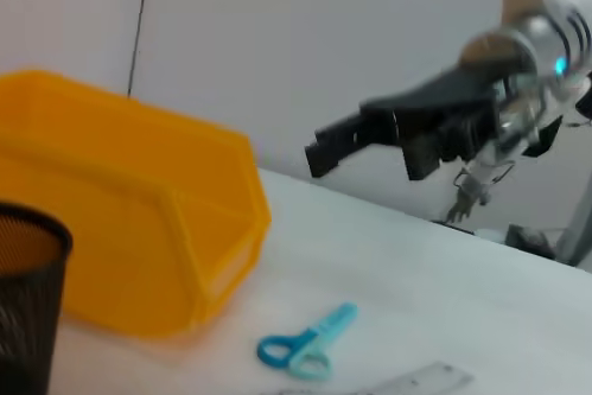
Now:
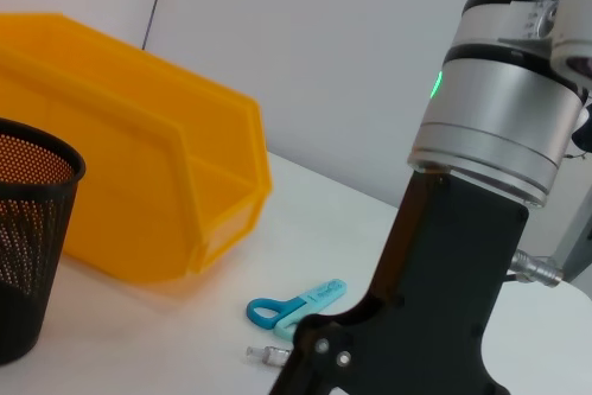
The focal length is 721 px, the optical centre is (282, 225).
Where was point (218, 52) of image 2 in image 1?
[206, 75]
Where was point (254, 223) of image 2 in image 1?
[255, 258]
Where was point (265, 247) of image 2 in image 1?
[270, 276]
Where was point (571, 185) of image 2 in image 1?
[580, 153]
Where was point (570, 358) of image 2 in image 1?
[591, 355]
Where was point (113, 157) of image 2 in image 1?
[103, 217]
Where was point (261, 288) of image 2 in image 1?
[270, 323]
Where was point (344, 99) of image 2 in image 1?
[337, 108]
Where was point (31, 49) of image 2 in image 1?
[13, 108]
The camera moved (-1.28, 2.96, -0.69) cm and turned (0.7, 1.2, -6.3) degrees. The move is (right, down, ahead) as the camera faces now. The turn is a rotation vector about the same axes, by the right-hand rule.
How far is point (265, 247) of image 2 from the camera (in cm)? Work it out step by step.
In image 1: (270, 276)
Lens distortion: small
Corrected for the turn = (270, 276) rotated by (-0.7, -1.2, 6.3) degrees = (249, 282)
Disparity in y = 282 - 247 = 35 px
Pixels from centre = 282 - 225 = 57 px
Depth = (focal length × move down - pixels from centre × move ahead) / disparity = (721 × 2.96 - 57 × (-0.69)) / 35 = (2134.16 - (-39.33)) / 35 = 2173.49 / 35 = 62.1 cm
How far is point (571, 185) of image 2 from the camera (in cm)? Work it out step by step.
In image 1: (580, 153)
Lens distortion: small
Corrected for the turn = (580, 153) rotated by (-0.7, -1.2, 6.3) degrees = (568, 194)
Disparity in y = 194 - 185 = 9 px, too small to triangulate
Depth ≈ 248.6 cm
